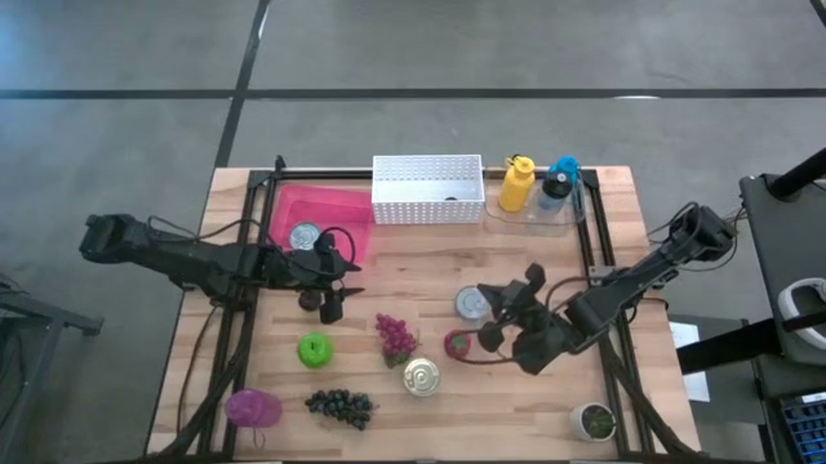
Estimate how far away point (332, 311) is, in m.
0.815
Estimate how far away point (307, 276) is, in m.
0.735
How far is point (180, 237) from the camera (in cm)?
72.4
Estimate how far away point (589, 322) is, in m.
0.663
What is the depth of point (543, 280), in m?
0.810
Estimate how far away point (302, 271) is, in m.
0.732
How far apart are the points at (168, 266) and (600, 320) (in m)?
0.803
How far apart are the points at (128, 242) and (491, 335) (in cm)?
64.4
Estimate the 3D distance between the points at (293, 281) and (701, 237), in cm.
70.1
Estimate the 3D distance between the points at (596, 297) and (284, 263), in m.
0.529
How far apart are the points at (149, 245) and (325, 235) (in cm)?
31.9
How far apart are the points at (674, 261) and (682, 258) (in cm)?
1.1
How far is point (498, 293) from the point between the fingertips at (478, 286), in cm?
5.1
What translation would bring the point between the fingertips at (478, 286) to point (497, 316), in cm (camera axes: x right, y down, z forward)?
2.7, 4.8, -6.3
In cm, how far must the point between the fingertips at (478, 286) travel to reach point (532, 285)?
10.9
